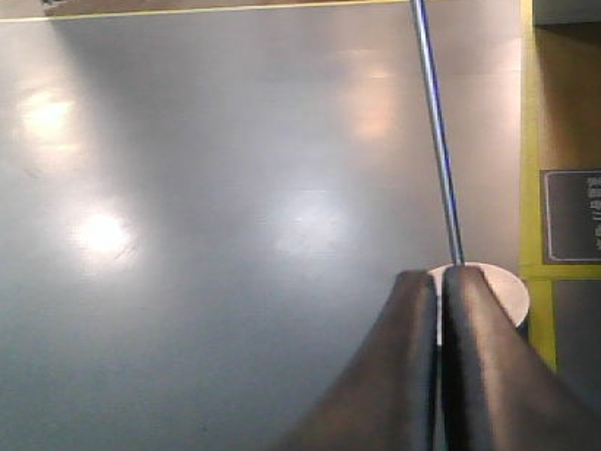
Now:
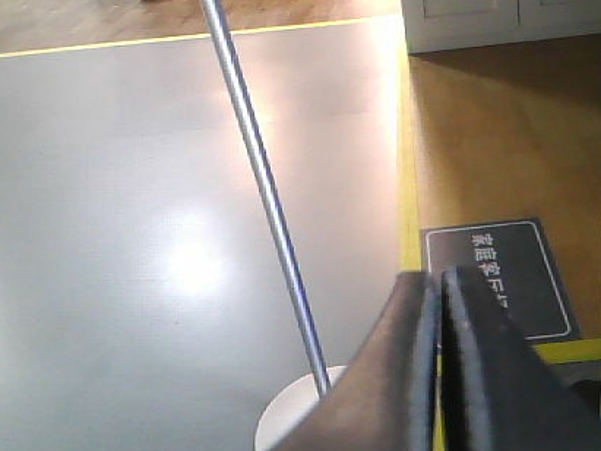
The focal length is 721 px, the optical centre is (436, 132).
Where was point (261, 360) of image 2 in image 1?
[400, 256]
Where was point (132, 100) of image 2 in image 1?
[287, 53]
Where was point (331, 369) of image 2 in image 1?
[459, 266]
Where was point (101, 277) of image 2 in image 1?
[269, 186]
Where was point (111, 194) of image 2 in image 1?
[274, 125]
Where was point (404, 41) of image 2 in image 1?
[531, 14]
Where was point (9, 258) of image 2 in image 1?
[194, 167]
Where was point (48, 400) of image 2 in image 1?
[233, 269]
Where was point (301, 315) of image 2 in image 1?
[446, 203]
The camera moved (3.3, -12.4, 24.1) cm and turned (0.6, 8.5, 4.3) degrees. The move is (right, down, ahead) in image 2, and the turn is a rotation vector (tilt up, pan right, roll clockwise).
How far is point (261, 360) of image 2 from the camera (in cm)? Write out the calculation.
Match in image 1: (400, 256)
Lens distortion: small
Corrected for the turn = (400, 256) rotated by (-0.6, -8.5, -4.3) degrees = (301, 273)
Disparity in y = 273 − 360 = -87 px
Pixels from centre = 273 − 132 = 141 px
Depth = (focal length × move down − pixels from centre × move ahead) / disparity = (721 × (-12.4) − 141 × 24.1) / (-87) = (-8940.4 − 3398.1) / (-87) = -12338.5 / (-87) = 141.8 cm
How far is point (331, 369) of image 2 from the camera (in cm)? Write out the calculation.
Match in image 1: (459, 266)
Lens distortion: small
Corrected for the turn = (459, 266) rotated by (-0.6, -8.5, -4.3) degrees = (362, 276)
Disparity in y = 276 − 369 = -93 px
Pixels from centre = 276 − 132 = 144 px
Depth = (focal length × move down − pixels from centre × move ahead) / disparity = (721 × (-12.4) − 144 × 24.1) / (-93) = (-8940.4 − 3470.4) / (-93) = -12410.8 / (-93) = 133.4 cm
